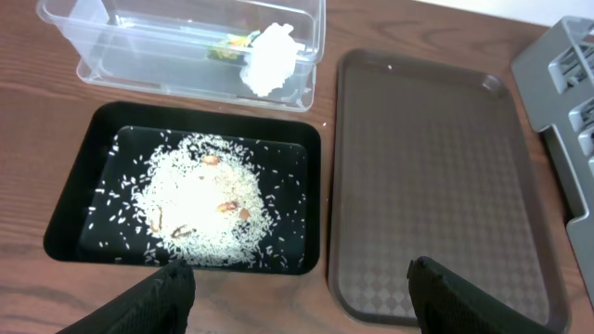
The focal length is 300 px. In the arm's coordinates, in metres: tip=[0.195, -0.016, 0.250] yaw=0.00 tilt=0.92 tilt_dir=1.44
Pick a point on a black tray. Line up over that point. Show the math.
Black tray: at (133, 121)
Where the gripper would land: (257, 303)
Offset right in the picture: about -0.172 m
Offset up in the picture: about 0.210 m
Picture right, in the arm's axes = (cos(yaw), sin(yaw)) = (cos(0.00), sin(0.00)) = (1.000, 0.000)
Picture up, in the arm's axes = (-sin(yaw), cos(yaw)) = (0.000, 1.000)
Move = offset right * picture right + offset up * picture up = -0.172 * (1.000, 0.000) + 0.210 * (0.000, 1.000) = (-0.172, 0.210) m
Target = tip + move = (0.195, -0.016) + (-0.172, 0.210) = (0.023, 0.194) m
Distance to move = sqrt((-0.172)^2 + 0.210^2) = 0.271 m
Already lined up (within 0.02 m)? 0.271 >= 0.02, so no
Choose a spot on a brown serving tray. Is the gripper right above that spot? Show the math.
Brown serving tray: at (436, 199)
Where the gripper would land: (257, 303)
Offset right in the picture: about 0.235 m
Offset up in the picture: about 0.134 m
Picture right, in the arm's axes = (cos(yaw), sin(yaw)) = (cos(0.00), sin(0.00)) = (1.000, 0.000)
Picture up, in the arm's axes = (-sin(yaw), cos(yaw)) = (0.000, 1.000)
Move = offset right * picture right + offset up * picture up = 0.235 * (1.000, 0.000) + 0.134 * (0.000, 1.000) = (0.235, 0.134) m
Target = tip + move = (0.195, -0.016) + (0.235, 0.134) = (0.430, 0.118) m
Distance to move = sqrt(0.235^2 + 0.134^2) = 0.271 m
Lined up (within 0.02 m)? 0.271 >= 0.02, so no
